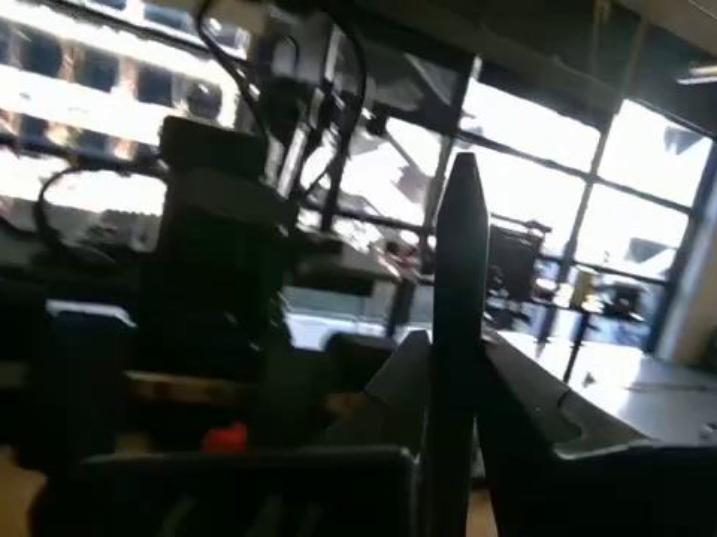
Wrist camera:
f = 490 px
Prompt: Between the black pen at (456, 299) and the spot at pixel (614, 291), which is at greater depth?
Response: The spot at pixel (614, 291).

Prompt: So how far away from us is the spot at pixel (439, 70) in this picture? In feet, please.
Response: 11.0 ft.

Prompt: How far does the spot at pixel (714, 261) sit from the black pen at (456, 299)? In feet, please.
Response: 17.8 ft.

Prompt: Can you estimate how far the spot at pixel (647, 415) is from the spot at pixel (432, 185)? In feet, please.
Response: 7.6 ft.

